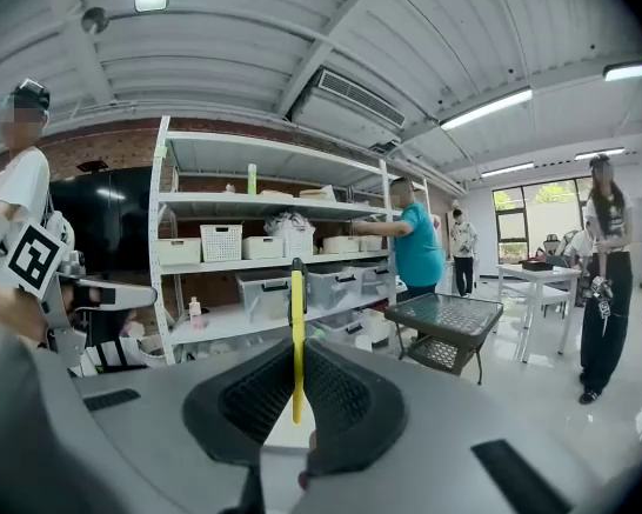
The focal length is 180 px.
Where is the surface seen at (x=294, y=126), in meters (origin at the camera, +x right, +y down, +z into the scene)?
(-0.276, -1.507, 1.762)

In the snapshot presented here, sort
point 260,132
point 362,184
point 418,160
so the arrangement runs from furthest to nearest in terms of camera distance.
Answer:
point 418,160
point 362,184
point 260,132

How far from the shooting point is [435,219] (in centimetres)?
250.4

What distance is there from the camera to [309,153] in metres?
1.28

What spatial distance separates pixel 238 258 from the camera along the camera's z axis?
1.00 meters

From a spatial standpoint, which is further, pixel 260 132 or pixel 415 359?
pixel 260 132

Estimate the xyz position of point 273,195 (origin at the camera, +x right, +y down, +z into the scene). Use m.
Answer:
(-0.327, -0.428, 1.170)

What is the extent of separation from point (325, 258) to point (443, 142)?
3.26 metres

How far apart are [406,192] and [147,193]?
2041 mm

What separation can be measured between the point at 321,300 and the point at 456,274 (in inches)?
123.02

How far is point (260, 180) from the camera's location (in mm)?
1683

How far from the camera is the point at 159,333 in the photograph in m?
1.17

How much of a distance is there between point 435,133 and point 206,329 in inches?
152.00

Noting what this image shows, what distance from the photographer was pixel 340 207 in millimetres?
1427

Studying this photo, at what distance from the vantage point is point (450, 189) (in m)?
4.09

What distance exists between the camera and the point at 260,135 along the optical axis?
170.6cm

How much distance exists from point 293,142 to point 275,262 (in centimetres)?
162.1

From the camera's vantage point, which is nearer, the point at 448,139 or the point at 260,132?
the point at 260,132

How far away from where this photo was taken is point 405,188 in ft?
4.97

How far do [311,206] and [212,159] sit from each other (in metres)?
0.90

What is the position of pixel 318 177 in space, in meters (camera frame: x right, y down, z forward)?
(-0.022, -0.871, 1.841)

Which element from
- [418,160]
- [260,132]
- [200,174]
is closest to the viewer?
[200,174]
